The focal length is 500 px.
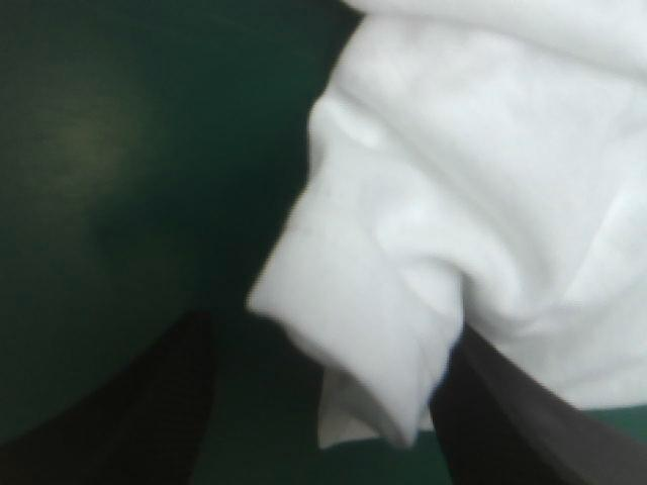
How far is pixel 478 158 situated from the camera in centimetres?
9.7

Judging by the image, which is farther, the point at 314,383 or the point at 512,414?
the point at 314,383

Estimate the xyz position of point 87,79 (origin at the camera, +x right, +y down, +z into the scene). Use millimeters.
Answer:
(-44, -27, 96)

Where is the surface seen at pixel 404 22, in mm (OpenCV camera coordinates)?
(16, -36, 93)

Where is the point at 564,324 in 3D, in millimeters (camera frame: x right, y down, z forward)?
(58, 25, 119)

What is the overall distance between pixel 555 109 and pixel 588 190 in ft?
0.07

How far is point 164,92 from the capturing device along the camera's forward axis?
98 millimetres

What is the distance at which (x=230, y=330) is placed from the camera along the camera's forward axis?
4.70 inches

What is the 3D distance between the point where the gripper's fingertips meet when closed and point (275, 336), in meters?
0.01

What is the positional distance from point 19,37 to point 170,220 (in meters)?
0.04

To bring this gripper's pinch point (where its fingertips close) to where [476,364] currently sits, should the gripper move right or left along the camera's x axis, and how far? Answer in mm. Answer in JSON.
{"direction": "right", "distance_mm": 27}

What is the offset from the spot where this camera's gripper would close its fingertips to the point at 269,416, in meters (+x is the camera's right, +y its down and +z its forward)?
(-0.014, 0.020, 0.009)

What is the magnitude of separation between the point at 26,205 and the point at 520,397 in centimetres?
10.1

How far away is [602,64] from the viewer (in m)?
0.10

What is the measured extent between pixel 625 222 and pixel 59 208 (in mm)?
122

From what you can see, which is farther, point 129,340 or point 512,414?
point 129,340

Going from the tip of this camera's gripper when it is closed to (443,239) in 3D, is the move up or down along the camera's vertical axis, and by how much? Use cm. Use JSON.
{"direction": "up", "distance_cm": 2.7}

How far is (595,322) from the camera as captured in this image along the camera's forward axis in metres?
0.12

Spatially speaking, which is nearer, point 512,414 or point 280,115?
point 512,414

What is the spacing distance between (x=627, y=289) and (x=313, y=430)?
0.08m

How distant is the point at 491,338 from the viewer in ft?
0.39

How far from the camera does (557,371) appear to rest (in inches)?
4.93

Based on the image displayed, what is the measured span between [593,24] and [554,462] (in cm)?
7.6

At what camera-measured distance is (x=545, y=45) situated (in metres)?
0.10

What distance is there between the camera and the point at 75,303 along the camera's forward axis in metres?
0.12

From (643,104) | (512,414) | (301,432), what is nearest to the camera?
(512,414)

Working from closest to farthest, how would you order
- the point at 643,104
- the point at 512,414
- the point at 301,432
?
the point at 512,414, the point at 643,104, the point at 301,432
